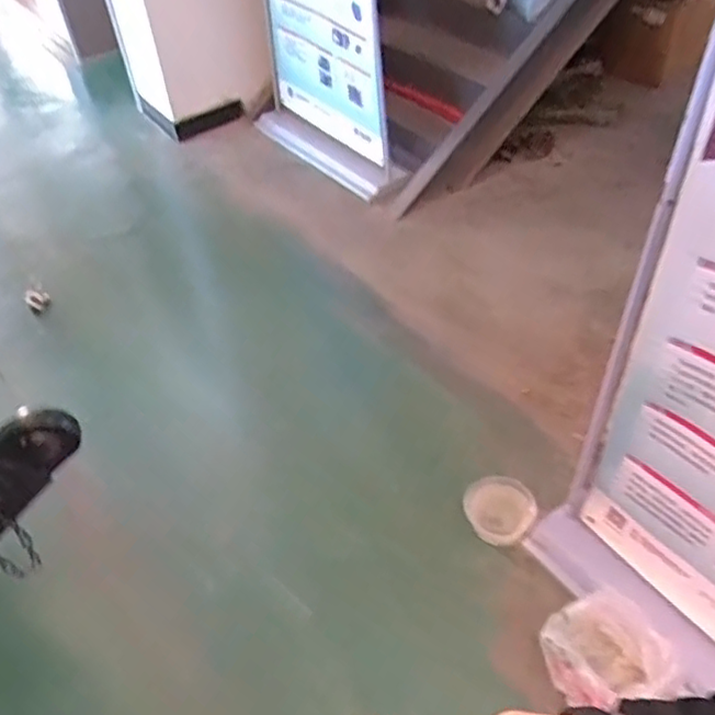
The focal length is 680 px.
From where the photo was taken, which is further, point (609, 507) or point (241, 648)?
point (241, 648)

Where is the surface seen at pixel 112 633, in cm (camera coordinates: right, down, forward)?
(-61.7, 69.4, 170.5)

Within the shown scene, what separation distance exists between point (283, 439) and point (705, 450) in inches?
54.87

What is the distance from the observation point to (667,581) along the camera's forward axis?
59.29 inches

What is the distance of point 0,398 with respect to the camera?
7.799ft

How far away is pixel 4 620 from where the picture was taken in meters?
1.638

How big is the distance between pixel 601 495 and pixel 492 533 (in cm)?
27.8

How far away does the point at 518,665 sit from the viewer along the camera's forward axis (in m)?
1.526

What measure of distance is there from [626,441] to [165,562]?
3.980 feet

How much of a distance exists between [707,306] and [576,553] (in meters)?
0.735

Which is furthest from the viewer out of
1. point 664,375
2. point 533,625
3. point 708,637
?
point 533,625

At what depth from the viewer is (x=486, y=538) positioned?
1650 millimetres

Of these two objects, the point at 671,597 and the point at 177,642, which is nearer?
the point at 671,597

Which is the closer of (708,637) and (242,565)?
(708,637)

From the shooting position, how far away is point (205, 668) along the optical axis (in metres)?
1.705

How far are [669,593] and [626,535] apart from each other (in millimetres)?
150

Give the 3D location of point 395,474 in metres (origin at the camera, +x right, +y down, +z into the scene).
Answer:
(0.126, 0.388, 2.249)

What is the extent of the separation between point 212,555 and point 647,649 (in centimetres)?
109.5

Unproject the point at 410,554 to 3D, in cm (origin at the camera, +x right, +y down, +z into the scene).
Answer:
(13.5, 49.9, 171.7)

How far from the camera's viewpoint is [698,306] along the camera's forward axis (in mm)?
1163

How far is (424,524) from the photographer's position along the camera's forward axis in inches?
67.09

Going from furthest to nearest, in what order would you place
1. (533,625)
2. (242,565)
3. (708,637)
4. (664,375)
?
(242,565)
(533,625)
(708,637)
(664,375)

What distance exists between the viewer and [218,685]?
169.2 centimetres
